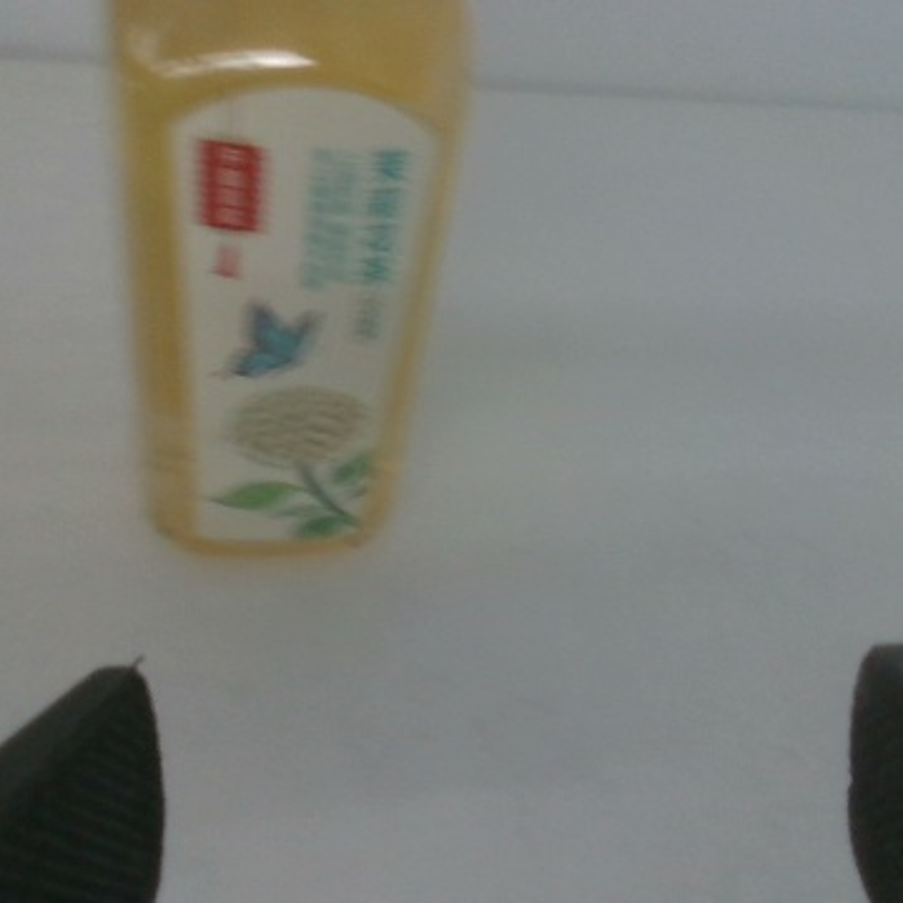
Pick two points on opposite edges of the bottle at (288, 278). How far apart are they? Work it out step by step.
Actual span ≈ 5.6 cm
Edges: (131, 278), (432, 278)
Apparent span = 432 − 131 = 301 px
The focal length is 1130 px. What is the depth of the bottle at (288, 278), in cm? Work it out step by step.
Depth = focal length × actual span ÷ apparent span = 1130 × 5.6 ÷ 301 = 21.0 cm
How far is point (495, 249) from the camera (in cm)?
37.5
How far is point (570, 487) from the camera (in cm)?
31.2
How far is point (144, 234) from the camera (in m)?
0.20
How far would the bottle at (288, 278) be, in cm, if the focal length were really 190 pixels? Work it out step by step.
Depth = focal length × actual span ÷ apparent span = 190 × 5.6 ÷ 301 = 3.5 cm
